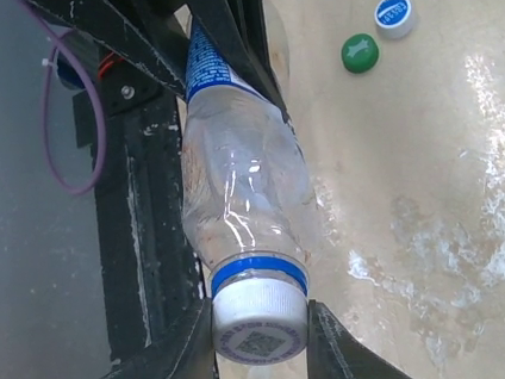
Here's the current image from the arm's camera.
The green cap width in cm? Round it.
3 centimeters
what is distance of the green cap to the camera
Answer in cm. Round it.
38 centimeters
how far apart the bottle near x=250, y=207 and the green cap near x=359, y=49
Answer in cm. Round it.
29 centimeters
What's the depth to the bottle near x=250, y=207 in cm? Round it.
15 centimeters
